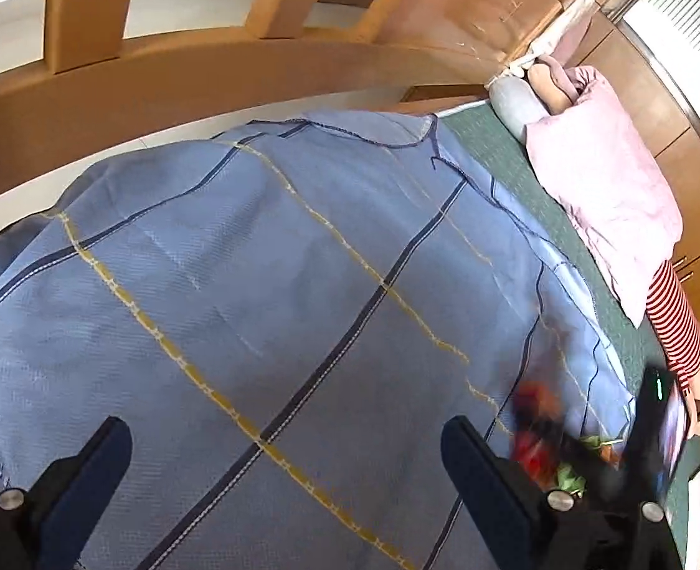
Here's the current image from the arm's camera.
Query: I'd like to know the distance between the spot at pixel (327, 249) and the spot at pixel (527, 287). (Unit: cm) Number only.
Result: 27.6
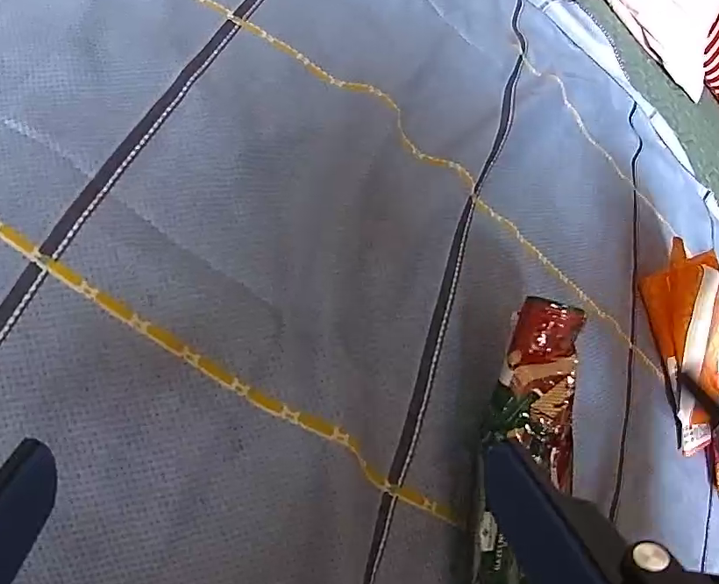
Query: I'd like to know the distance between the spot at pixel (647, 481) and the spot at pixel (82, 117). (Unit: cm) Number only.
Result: 37.7
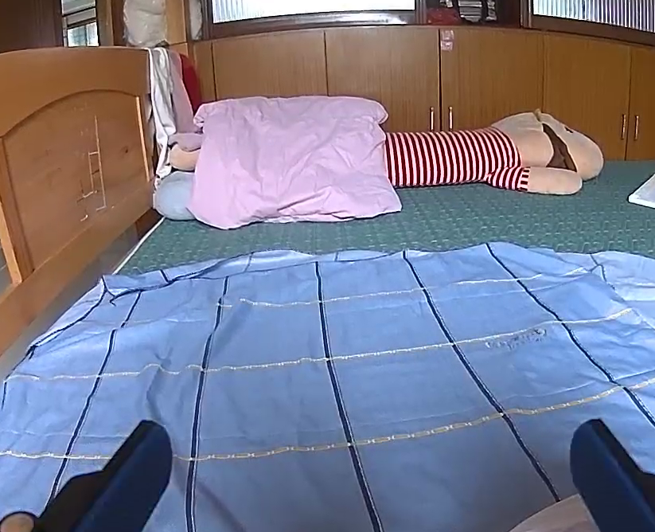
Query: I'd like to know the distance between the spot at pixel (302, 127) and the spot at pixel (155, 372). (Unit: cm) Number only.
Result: 81.8
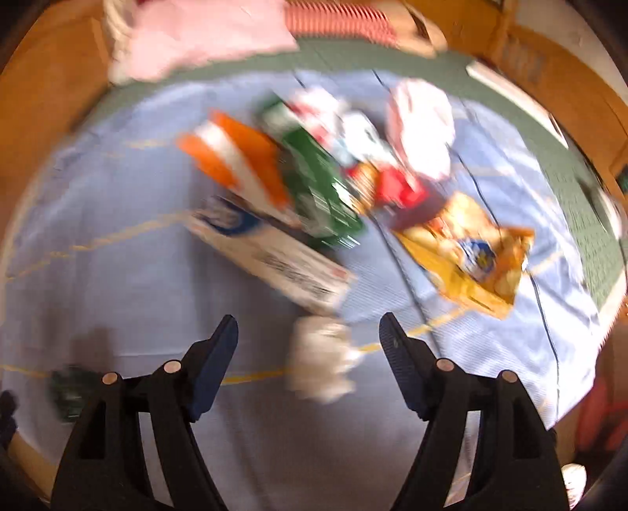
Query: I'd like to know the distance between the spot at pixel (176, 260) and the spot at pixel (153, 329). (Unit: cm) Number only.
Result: 6.6
